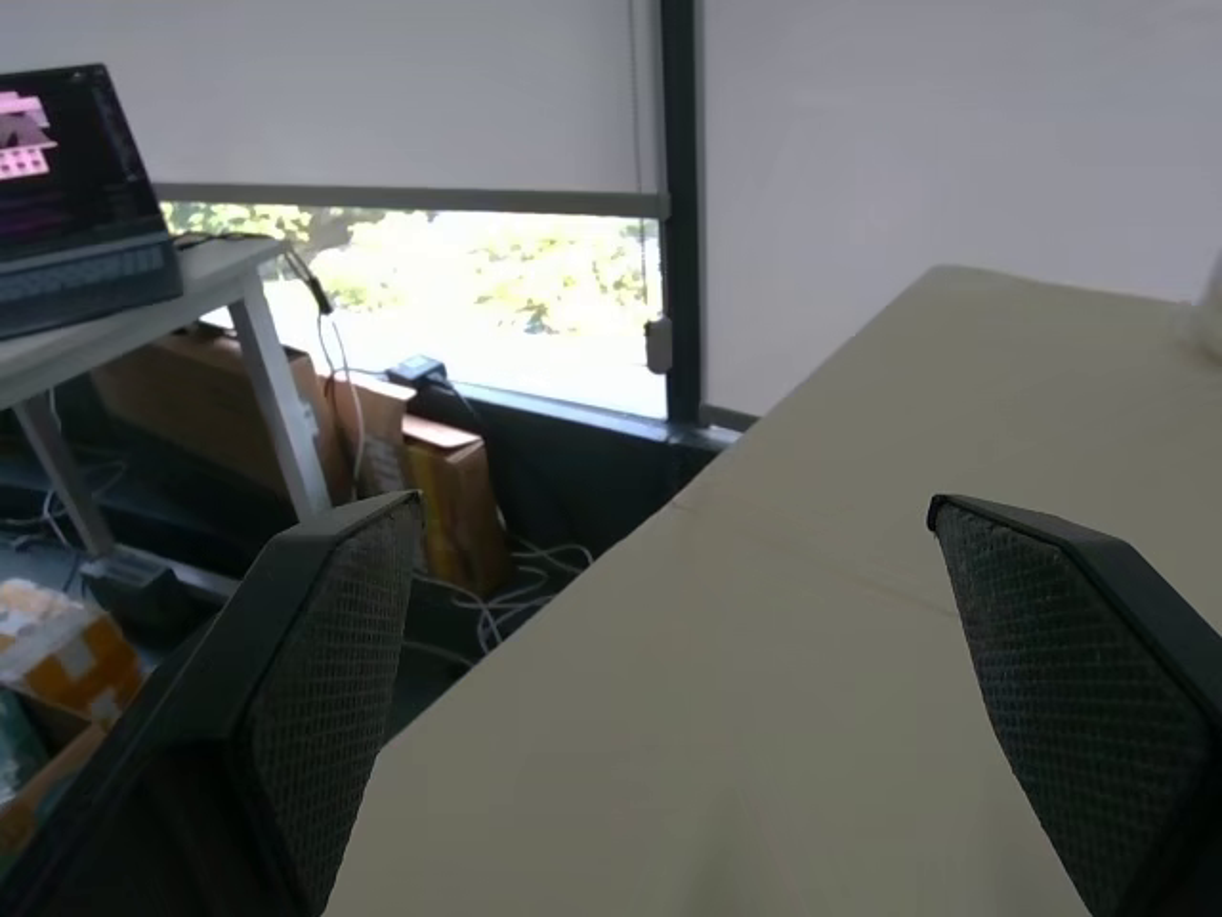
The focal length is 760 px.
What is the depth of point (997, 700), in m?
0.088
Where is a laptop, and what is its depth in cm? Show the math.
Location: (67, 182)
Edges: (43, 70), (93, 317)
Span in pixels = √((93 − 43)² + (317 − 70)²) = 252 px
True span ≈ 26.6 cm
Distance from the camera = focal length × true span ÷ span in pixels = 760 × 26.6 ÷ 252 = 80.2 cm
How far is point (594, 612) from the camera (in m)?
0.309
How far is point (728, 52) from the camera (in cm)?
83.9
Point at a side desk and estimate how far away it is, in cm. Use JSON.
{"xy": [212, 287], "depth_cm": 92.2}
